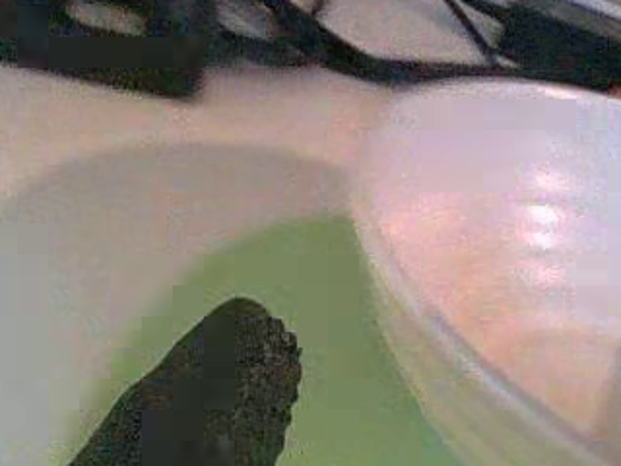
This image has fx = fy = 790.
### How far does point (412, 99) lie from the point of view of this shot? Report lengths in mm. Format: JSON
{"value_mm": 183}

### How far do you reckon point (160, 410) is from point (590, 39)? Report lengths in mm. Format: JSON
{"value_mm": 393}

### how far away is point (26, 422) from point (412, 99)
Report lengths in mm. Format: JSON
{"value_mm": 112}

### How far away from the viewer does point (26, 422) sit? Report lengths in mm. Format: JSON
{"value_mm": 180}

